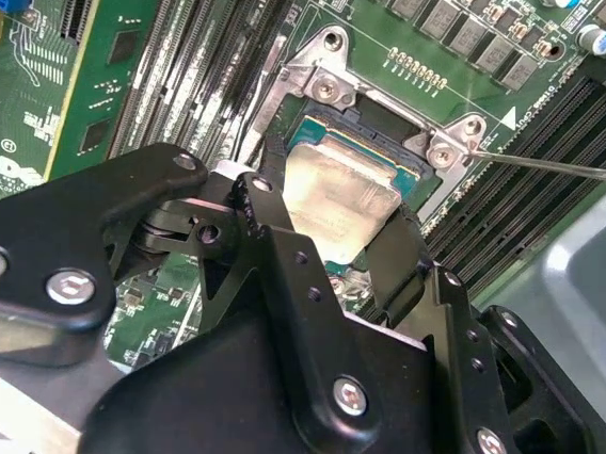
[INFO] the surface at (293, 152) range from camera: 134mm
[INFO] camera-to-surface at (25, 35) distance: 128mm
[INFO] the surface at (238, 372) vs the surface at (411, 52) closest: the surface at (238, 372)
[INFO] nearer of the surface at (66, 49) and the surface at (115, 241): the surface at (115, 241)
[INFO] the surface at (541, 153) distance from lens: 148mm
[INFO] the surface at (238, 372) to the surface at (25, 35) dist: 128mm
